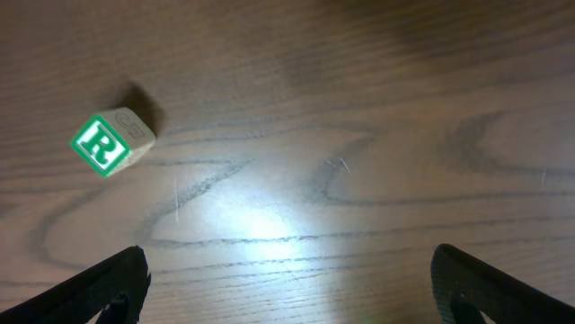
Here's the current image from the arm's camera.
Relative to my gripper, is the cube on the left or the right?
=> Left, no doubt.
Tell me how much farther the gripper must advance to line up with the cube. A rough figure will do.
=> 9 centimeters from the fingertips.
